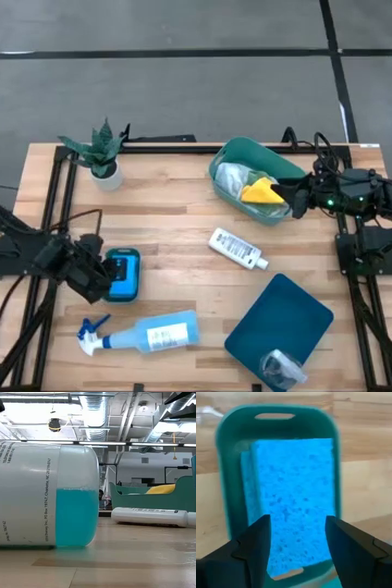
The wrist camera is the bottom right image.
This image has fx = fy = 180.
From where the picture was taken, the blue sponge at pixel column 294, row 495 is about 14 centimeters away.
